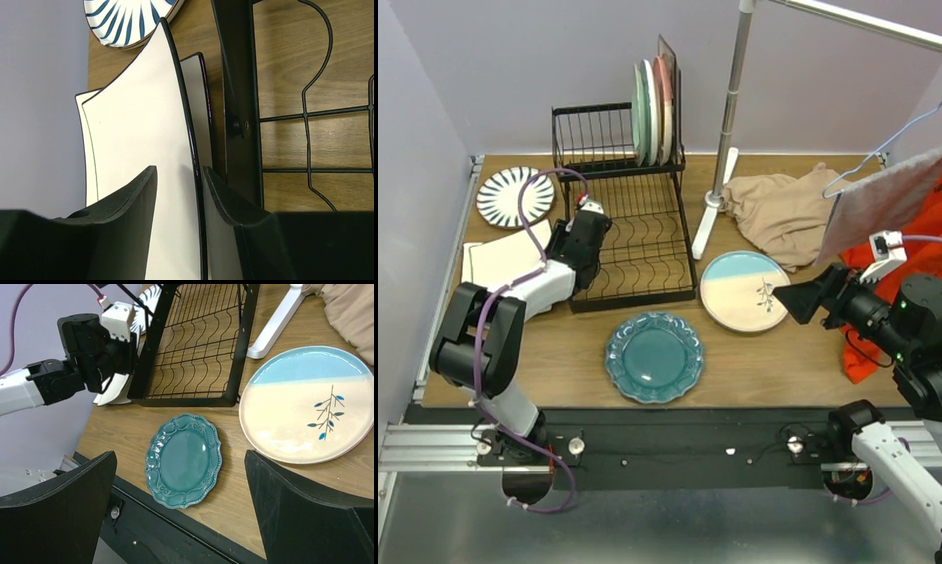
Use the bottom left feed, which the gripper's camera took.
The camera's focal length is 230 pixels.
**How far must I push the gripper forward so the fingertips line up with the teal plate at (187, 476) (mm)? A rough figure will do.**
148 millimetres

